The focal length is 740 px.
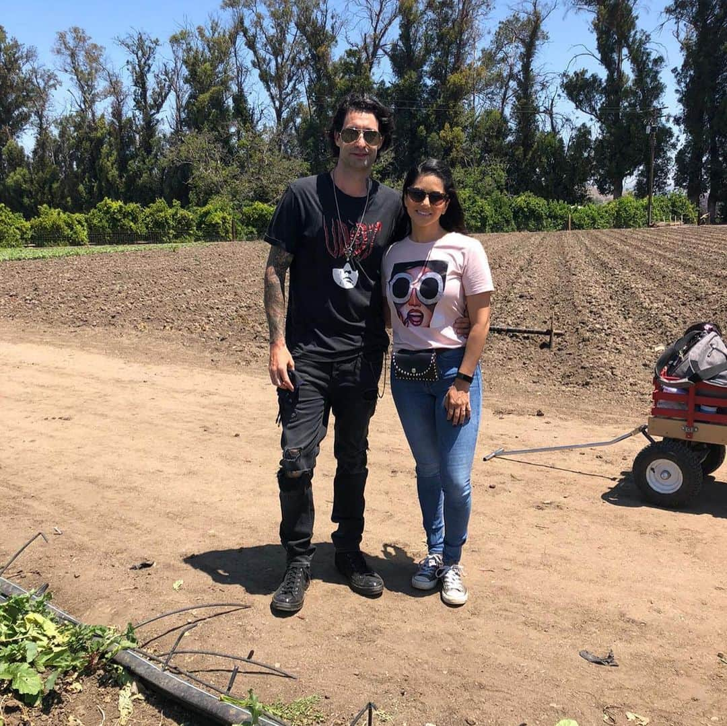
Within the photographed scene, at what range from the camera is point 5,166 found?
189 ft

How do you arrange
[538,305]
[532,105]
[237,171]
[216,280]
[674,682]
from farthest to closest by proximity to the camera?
1. [532,105]
2. [237,171]
3. [216,280]
4. [538,305]
5. [674,682]

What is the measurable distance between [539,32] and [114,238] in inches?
1611

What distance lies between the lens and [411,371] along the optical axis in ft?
10.4

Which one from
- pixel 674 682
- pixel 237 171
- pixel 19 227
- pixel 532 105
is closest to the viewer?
pixel 674 682

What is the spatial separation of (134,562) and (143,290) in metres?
11.5

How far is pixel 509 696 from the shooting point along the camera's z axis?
8.68 ft

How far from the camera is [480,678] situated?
2752 mm

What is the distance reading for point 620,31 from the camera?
60.3 m

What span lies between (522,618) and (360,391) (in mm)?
1204

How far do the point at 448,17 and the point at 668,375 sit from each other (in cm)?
6110

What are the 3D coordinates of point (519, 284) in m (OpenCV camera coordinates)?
(3.13, -1.58, 14.84)

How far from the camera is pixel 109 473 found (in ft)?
16.5

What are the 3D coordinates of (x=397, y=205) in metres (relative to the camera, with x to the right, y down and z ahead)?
(0.15, -0.71, 3.31)

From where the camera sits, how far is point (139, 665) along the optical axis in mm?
2766

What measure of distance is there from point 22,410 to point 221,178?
45859 millimetres

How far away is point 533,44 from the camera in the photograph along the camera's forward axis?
6169 cm

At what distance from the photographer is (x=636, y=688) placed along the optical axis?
2.71m

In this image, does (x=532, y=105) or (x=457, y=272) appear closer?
(x=457, y=272)

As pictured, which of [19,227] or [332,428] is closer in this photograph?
[332,428]

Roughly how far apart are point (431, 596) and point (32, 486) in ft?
9.29

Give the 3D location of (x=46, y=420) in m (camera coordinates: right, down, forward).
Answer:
(-2.73, 0.50, 6.36)

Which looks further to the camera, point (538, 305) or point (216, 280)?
point (216, 280)
